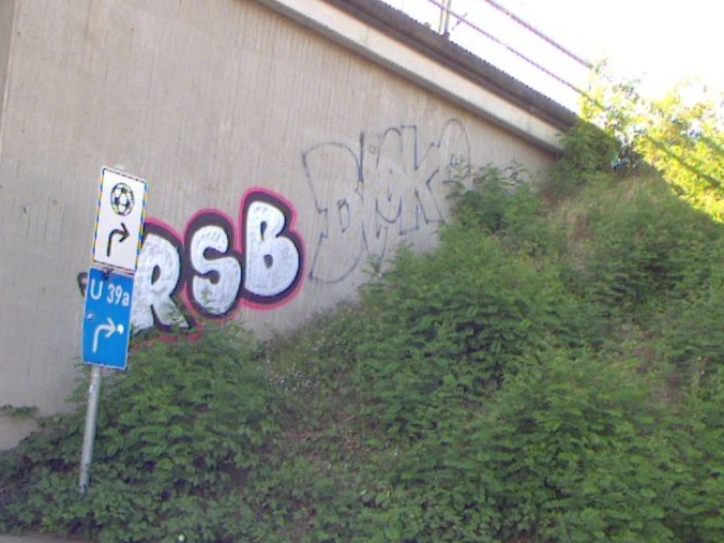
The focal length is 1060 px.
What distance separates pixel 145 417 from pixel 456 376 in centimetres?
346

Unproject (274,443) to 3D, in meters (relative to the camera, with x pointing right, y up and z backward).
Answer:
(-0.91, -1.72, -10.86)

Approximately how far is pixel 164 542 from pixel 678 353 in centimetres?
530

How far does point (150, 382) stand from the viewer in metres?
10.9

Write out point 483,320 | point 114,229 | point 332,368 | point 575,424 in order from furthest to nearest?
point 332,368 → point 483,320 → point 114,229 → point 575,424

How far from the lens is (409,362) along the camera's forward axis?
11.0 m

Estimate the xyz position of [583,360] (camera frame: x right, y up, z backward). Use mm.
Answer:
(2319, -917, -11394)

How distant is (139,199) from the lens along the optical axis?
411 inches

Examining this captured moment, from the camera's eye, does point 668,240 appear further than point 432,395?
Yes

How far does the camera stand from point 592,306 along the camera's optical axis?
40.8 ft

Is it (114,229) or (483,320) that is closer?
(114,229)

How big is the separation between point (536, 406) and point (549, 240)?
5.67m

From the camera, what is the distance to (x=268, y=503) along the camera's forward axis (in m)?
9.40

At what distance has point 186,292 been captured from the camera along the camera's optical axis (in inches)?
490

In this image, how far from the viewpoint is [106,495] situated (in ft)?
30.6

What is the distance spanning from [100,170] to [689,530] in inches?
237

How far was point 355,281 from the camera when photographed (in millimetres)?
14747

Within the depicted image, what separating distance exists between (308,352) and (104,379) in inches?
114

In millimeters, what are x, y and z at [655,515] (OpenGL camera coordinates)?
(2283, -1833, -8296)

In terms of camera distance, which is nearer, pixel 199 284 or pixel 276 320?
pixel 199 284

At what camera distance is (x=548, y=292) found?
11.1 meters

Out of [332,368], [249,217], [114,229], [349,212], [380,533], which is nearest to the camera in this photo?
[380,533]

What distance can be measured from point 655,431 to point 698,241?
4.81 meters
